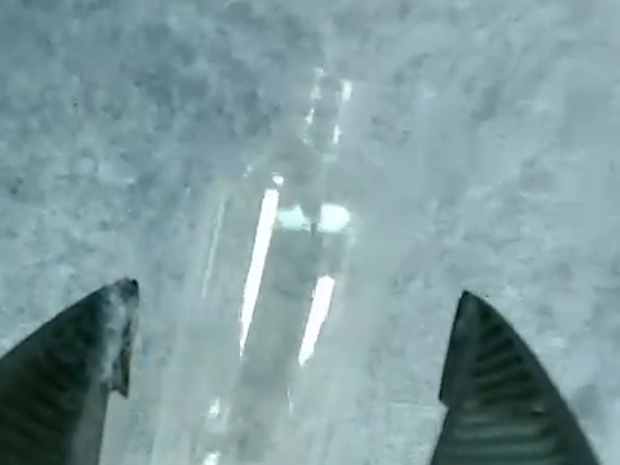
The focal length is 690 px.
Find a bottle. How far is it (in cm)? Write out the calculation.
Position in the image: (263, 370)
Edges: (188, 295), (371, 336)
Size in pixels = √((371 - 188)² + (336 - 295)²) = 188 px
Actual size ≈ 4.8 cm
Depth = focal length × actual size / size in pixels = 690 × 4.8 / 188 = 17.6 cm
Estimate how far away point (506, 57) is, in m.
0.16
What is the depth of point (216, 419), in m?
0.18
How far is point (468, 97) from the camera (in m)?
0.16
